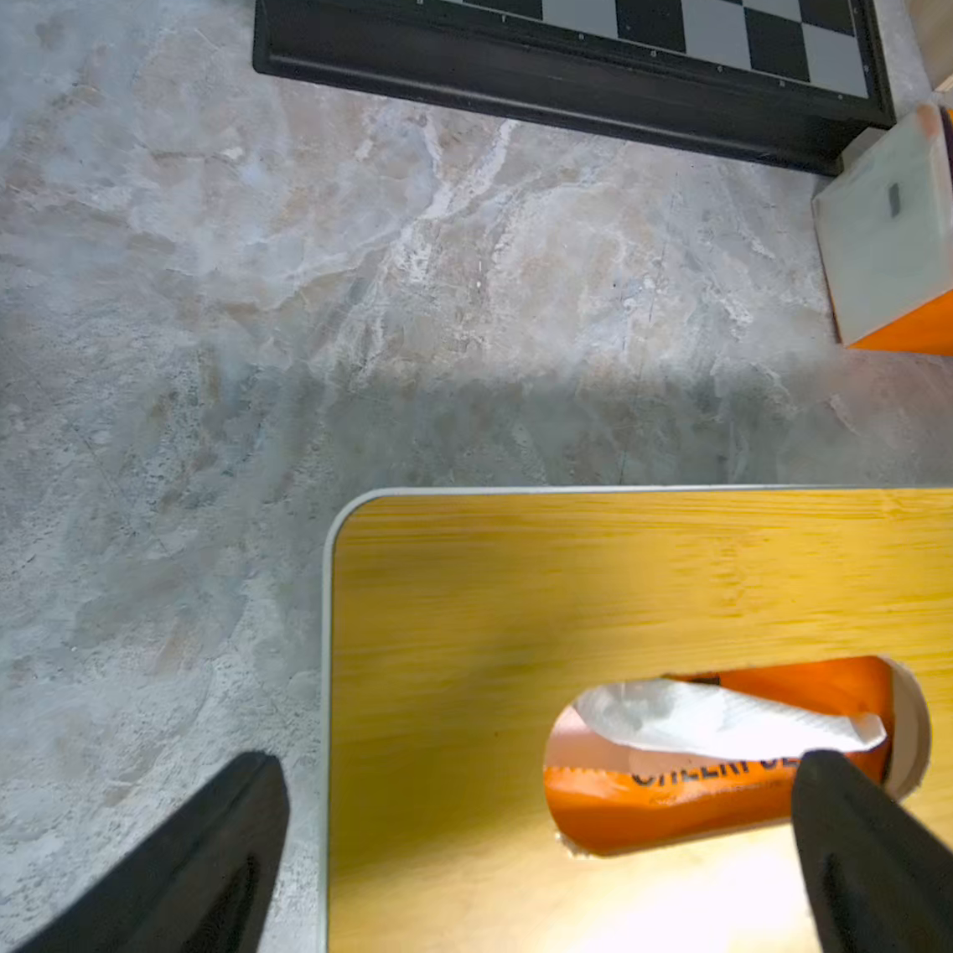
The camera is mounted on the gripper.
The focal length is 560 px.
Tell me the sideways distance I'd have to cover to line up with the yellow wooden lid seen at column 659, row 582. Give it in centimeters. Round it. 3 cm to the right
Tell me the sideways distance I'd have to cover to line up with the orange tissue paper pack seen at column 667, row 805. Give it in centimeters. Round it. 3 cm to the right
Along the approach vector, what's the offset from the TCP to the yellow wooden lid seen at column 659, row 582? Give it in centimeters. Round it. about 7 cm
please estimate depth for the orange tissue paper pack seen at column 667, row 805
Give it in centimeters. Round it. about 15 cm
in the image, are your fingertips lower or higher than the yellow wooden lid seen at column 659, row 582 lower
